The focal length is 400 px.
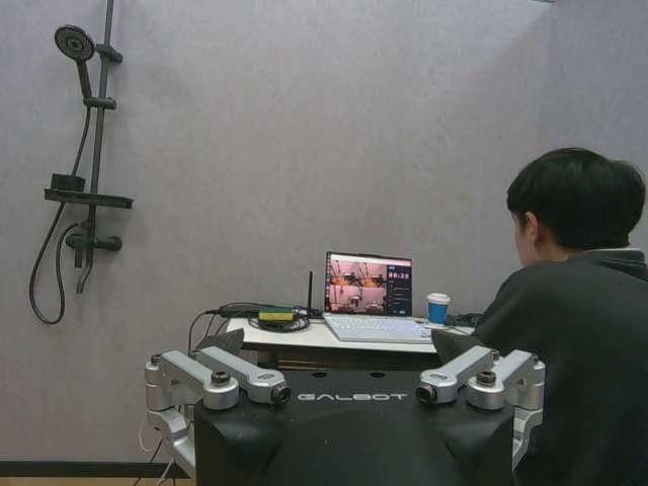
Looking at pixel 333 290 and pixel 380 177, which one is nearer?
pixel 333 290

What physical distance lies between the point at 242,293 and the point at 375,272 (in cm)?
53.8

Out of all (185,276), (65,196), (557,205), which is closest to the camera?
(557,205)

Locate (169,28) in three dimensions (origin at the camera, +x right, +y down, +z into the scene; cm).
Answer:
(-57.8, -83.8, 151.6)

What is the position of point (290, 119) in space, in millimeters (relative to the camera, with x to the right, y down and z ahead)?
(-117, -506, 1591)

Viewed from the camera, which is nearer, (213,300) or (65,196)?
(65,196)

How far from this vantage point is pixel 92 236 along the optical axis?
1458mm

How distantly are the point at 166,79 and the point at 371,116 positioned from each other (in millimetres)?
820

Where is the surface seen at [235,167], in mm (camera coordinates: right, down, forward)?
(-333, -311, 1572)

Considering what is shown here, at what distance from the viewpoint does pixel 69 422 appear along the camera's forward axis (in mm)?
1529

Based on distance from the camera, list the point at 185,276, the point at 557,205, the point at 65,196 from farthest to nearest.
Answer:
the point at 185,276, the point at 65,196, the point at 557,205

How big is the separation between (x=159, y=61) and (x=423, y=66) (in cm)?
106.3

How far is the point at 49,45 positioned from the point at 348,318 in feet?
4.908

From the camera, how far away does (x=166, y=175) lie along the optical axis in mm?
1539

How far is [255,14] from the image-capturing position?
5.098 ft

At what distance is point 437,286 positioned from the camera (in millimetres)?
1700

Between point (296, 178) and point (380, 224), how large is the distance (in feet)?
1.299

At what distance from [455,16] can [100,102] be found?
4.774 feet

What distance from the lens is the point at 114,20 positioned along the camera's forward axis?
4.898 feet

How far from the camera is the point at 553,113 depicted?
64.52 inches

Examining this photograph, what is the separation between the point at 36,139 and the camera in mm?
1471

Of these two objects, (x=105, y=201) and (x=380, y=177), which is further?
(x=380, y=177)

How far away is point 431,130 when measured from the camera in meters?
1.668
